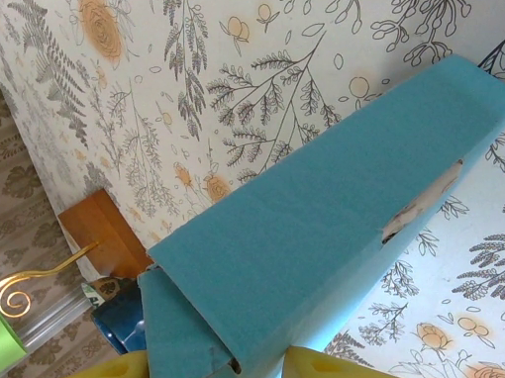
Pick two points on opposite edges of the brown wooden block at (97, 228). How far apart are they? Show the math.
Physical size ≈ 11.9 cm
Edge pixels: (79, 201), (130, 277)
Size in pixels = √((130 - 79)² + (277 - 201)²) = 92 px
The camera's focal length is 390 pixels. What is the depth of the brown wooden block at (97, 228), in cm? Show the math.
Distance from the camera = focal length × physical size / size in pixels = 390 × 11.9 / 92 = 50.4 cm
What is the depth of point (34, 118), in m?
0.480
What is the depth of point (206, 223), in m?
0.087
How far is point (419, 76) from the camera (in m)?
0.124
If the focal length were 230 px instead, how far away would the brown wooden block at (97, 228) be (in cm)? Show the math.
Distance from the camera = focal length × physical size / size in pixels = 230 × 11.9 / 92 = 29.8 cm
